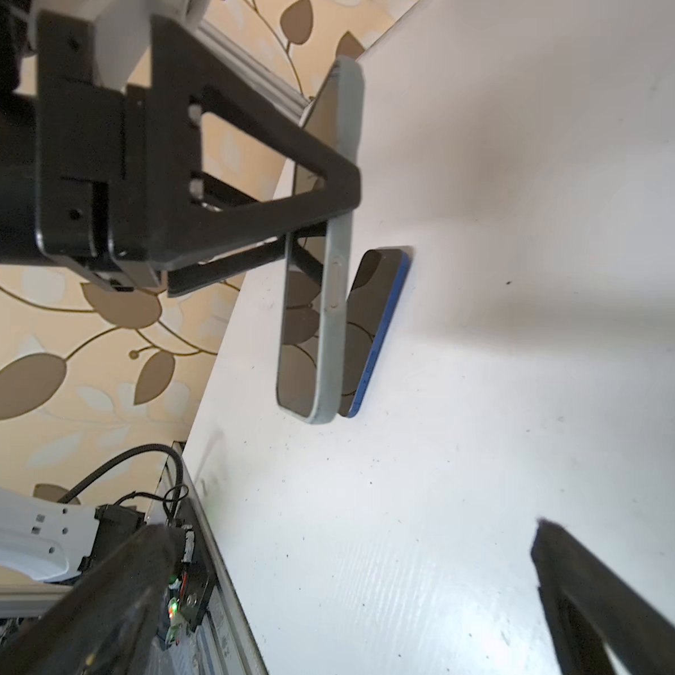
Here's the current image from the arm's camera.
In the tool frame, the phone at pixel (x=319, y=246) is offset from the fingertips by 12 mm left, 46 mm up and 99 mm forward.
